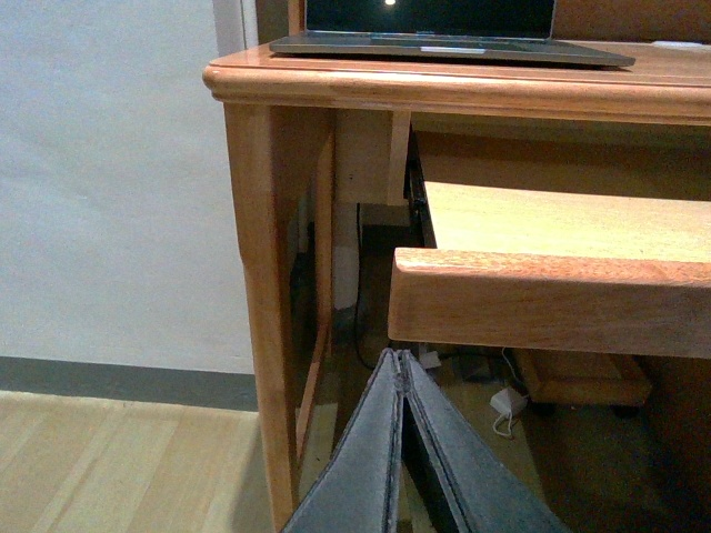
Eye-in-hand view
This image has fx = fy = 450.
Is the spot at pixel (x=413, y=431) nearer the camera than the spot at pixel (x=707, y=310) is?
Options: No | Yes
Yes
Estimate the distance from the camera to the spot at pixel (x=60, y=192).
Options: 698mm | 1499mm
698mm
How far off is the spot at pixel (x=622, y=251) from whoever took this picture?
Options: 536mm | 261mm
261mm
farther from camera: the spot at pixel (x=68, y=26) or the spot at pixel (x=654, y=271)?
Options: the spot at pixel (x=654, y=271) | the spot at pixel (x=68, y=26)
the spot at pixel (x=68, y=26)
What's the length of the vector from the spot at pixel (x=654, y=271) to the spot at pixel (x=413, y=431)?
Options: 306mm | 839mm | 507mm | 185mm
185mm
